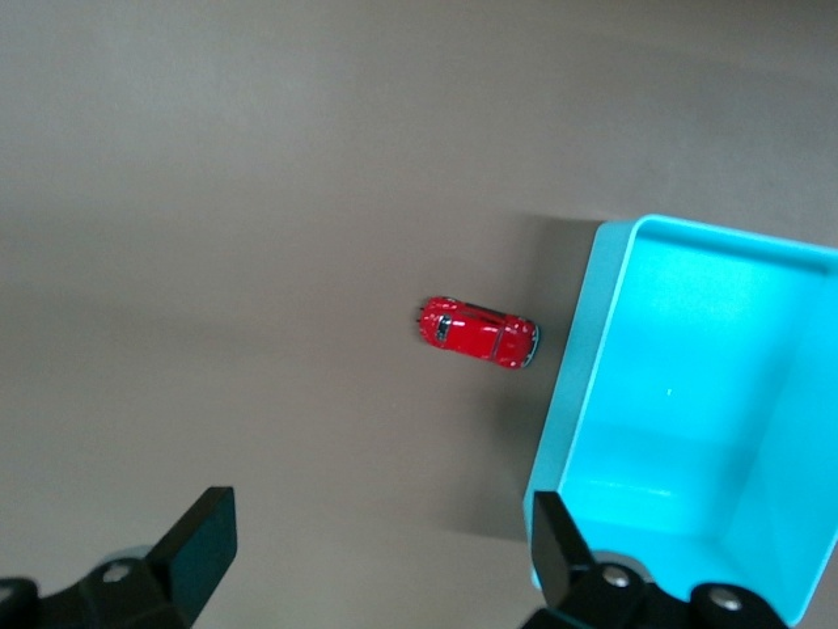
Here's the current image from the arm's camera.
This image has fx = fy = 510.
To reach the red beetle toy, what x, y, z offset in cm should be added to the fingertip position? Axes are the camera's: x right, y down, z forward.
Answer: (7.3, -4.2, 26.7)
